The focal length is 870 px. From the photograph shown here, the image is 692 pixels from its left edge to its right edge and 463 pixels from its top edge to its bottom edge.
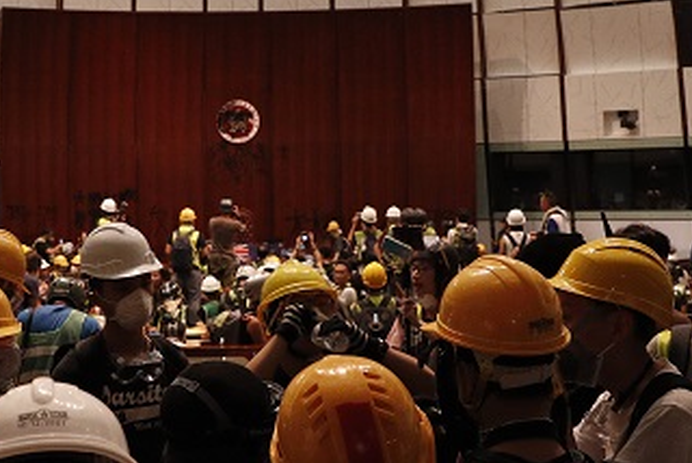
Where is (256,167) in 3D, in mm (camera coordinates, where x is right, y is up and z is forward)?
(-1749, 1212, 16456)

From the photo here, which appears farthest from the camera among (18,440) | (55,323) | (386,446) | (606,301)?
(55,323)

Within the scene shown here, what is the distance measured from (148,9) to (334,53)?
366 cm

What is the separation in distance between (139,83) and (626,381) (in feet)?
48.4

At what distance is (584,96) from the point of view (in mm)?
16341

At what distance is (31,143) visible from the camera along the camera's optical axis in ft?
50.0

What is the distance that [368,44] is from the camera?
54.1 feet

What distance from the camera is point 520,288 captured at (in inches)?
78.3

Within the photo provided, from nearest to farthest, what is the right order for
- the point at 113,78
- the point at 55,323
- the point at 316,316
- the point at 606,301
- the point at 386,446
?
1. the point at 386,446
2. the point at 606,301
3. the point at 316,316
4. the point at 55,323
5. the point at 113,78

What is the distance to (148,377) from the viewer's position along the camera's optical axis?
2.77 m

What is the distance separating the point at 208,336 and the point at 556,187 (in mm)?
10936

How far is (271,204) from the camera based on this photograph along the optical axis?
53.8 feet

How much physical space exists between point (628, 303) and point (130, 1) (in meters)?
15.4

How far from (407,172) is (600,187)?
11.1 ft

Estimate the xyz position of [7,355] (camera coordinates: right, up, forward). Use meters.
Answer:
(-0.92, -0.34, 2.27)

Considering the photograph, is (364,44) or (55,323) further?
(364,44)

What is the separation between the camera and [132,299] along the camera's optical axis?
9.40 feet

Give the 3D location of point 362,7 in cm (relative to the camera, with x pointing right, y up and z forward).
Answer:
(25, 430, 1684)

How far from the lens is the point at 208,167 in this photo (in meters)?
16.3

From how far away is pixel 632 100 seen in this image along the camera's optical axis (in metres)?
16.1

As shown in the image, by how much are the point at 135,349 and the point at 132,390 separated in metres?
0.18

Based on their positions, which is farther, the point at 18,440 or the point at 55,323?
the point at 55,323

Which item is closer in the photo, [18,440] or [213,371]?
[18,440]
